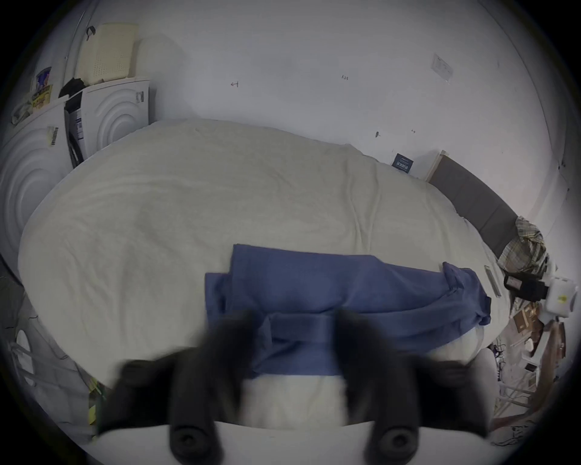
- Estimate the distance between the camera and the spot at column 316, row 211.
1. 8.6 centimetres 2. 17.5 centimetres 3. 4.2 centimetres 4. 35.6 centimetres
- 4
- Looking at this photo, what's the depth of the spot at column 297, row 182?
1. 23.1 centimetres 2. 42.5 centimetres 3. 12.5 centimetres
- 2
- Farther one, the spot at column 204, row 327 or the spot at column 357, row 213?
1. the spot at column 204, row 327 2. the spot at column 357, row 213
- 2
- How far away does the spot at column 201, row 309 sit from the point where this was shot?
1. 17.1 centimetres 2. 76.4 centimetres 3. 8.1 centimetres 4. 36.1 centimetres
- 1
